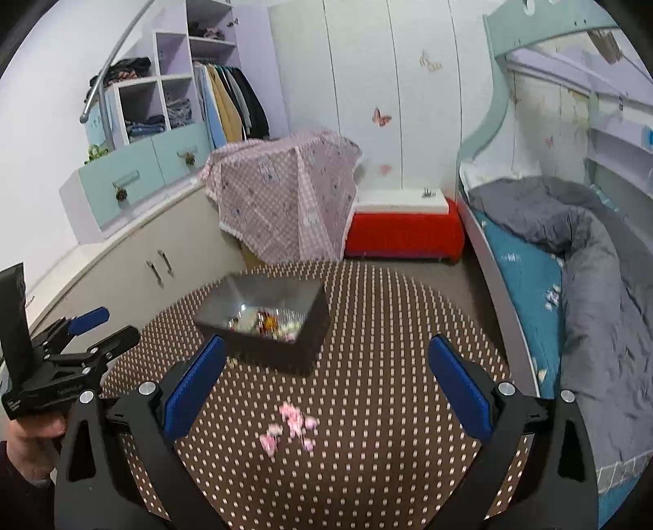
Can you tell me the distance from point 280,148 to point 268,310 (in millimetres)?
845

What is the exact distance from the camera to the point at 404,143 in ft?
4.640

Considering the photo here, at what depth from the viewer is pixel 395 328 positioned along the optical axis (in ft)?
0.982

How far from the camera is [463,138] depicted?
127.5 centimetres

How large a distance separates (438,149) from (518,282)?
3.470 ft

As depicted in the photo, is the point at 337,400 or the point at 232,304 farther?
the point at 232,304

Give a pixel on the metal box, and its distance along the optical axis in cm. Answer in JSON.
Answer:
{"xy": [265, 322], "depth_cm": 32.3}

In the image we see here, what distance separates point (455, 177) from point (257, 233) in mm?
1288

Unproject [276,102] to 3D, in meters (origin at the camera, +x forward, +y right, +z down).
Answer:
(1.357, -0.315, -1.059)

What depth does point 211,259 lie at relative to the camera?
110.7 centimetres

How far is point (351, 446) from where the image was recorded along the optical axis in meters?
0.190

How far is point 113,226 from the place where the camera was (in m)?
0.677

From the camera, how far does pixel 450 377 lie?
0.084m

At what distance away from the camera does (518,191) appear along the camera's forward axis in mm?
1004

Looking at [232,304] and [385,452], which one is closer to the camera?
[385,452]

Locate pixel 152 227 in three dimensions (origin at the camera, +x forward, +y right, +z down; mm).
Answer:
(769, -640, -144)

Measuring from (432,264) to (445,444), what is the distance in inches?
57.12

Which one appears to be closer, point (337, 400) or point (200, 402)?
point (200, 402)
